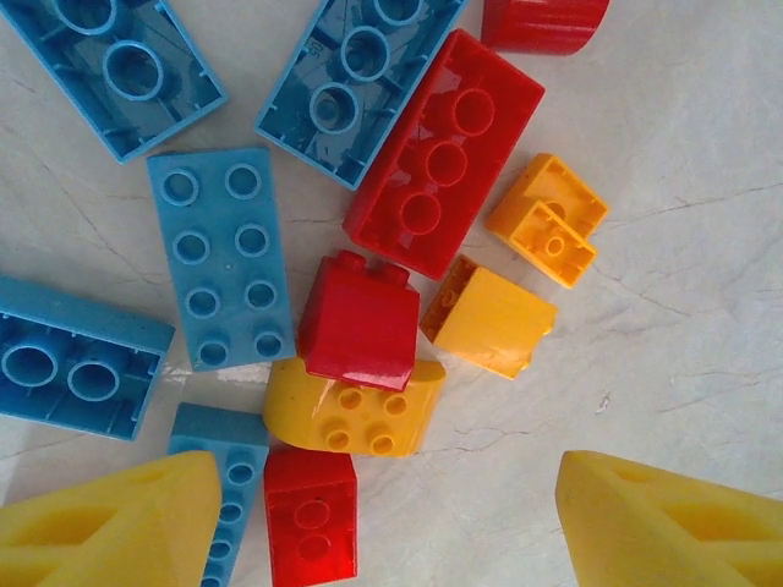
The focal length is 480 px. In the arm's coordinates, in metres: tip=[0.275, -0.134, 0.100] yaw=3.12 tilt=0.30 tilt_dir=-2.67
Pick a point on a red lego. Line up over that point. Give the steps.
Red lego: at (433, 174)
Going straight down, the gripper lands at: (339, 362)
Offset right in the picture ≈ 0.032 m
Offset up in the picture ≈ 0.053 m
Picture right, in the arm's axes = (cos(yaw), sin(yaw)) = (cos(3.12), sin(3.12)) = (-1.000, 0.022)
Picture up, in the arm's axes = (-sin(yaw), cos(yaw)) = (-0.022, -1.000)
Move = offset right × picture right + offset up × picture up = 0.032 × (-1.000, 0.022) + 0.053 × (-0.022, -1.000) = (-0.033, -0.052) m
Target = tip + move = (0.275, -0.134) + (-0.033, -0.052) = (0.242, -0.186) m
Length of the move = √((-0.033)² + (-0.052)²) = 0.062 m
Lined up before moving (within 0.02 m)? 0.062 ≥ 0.02, so no
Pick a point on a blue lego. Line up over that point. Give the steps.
Blue lego: at (362, 55)
Going straight down, the gripper lands at: (339, 362)
Offset right in the picture ≈ 0.011 m
Offset up in the picture ≈ 0.084 m
Picture right, in the arm's axes = (cos(yaw), sin(yaw)) = (cos(3.12), sin(3.12)) = (-1.000, 0.022)
Picture up, in the arm's axes = (-sin(yaw), cos(yaw)) = (-0.022, -1.000)
Move = offset right × picture right + offset up × picture up = 0.011 × (-1.000, 0.022) + 0.084 × (-0.022, -1.000) = (-0.013, -0.084) m
Target = tip + move = (0.275, -0.134) + (-0.013, -0.084) = (0.262, -0.218) m
Length of the move = √((-0.013)² + (-0.084)²) = 0.085 m
Lined up before moving (within 0.02 m)? 0.085 ≥ 0.02, so no
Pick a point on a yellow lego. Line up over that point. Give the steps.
Yellow lego: at (482, 318)
Going straight down, the gripper lands at: (339, 362)
Offset right in the picture ≈ 0.053 m
Offset up in the picture ≈ 0.003 m
Picture right, in the arm's axes = (cos(yaw), sin(yaw)) = (cos(3.12), sin(3.12)) = (-1.000, 0.022)
Picture up, in the arm's axes = (-sin(yaw), cos(yaw)) = (-0.022, -1.000)
Move = offset right × picture right + offset up × picture up = 0.053 × (-1.000, 0.022) + 0.003 × (-0.022, -1.000) = (-0.053, -0.002) m
Target = tip + move = (0.275, -0.134) + (-0.053, -0.002) = (0.222, -0.136) m
Length of the move = √((-0.053)² + (-0.002)²) = 0.053 m
Lined up before moving (within 0.02 m)? 0.053 ≥ 0.02, so no
